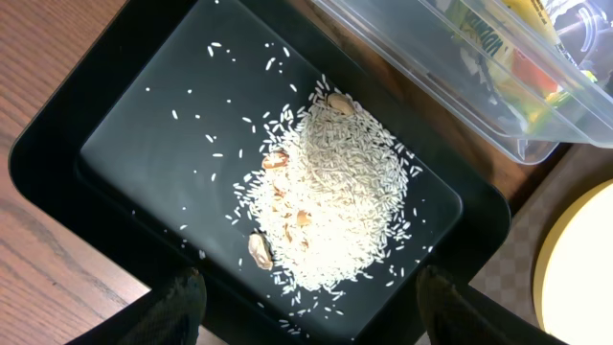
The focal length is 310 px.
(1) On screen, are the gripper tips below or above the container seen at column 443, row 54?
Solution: below
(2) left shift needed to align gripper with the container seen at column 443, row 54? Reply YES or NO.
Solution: NO
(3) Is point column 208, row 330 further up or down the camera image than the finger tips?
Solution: down
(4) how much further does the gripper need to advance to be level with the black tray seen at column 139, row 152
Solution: 13cm
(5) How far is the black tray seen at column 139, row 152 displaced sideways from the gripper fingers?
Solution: 12cm left
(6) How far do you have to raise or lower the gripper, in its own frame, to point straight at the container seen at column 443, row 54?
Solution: 5cm up
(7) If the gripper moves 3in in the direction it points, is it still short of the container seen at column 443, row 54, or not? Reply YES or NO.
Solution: YES
